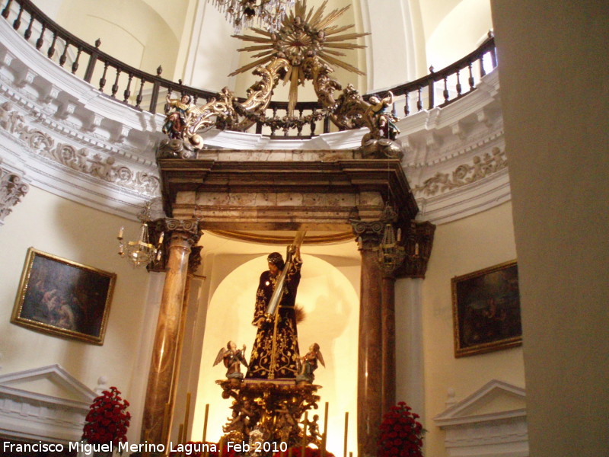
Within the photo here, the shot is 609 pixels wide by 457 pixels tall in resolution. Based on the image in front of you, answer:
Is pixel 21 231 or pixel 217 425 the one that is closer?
pixel 21 231

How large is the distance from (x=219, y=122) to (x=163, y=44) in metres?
5.45

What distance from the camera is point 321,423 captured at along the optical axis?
9.50 m

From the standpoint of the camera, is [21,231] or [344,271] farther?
[344,271]

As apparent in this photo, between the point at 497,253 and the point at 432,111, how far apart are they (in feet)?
6.93

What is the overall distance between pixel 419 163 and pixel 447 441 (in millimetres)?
3684

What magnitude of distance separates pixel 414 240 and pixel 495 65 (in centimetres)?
261

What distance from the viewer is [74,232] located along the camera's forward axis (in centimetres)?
846

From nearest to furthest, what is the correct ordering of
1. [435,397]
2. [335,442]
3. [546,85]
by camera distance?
[546,85] → [435,397] → [335,442]

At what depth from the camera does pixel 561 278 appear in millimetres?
1426

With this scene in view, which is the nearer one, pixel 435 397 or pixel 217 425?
pixel 435 397

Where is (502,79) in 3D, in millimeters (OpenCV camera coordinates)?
(569, -427, 1822)

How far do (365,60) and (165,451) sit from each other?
833 cm

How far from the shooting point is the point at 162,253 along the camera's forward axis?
880cm

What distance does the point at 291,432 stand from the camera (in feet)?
25.4

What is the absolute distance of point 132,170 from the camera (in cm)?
920

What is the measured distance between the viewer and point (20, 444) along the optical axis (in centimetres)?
711

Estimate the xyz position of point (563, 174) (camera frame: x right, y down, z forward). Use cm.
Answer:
(60, -12, 147)

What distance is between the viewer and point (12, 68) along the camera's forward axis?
796 cm

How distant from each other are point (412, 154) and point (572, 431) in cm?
776

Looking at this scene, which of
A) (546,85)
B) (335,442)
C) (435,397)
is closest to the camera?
(546,85)

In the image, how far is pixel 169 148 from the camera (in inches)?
311

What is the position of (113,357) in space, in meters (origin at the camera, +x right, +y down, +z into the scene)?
(-2.50, 1.68, 8.28)
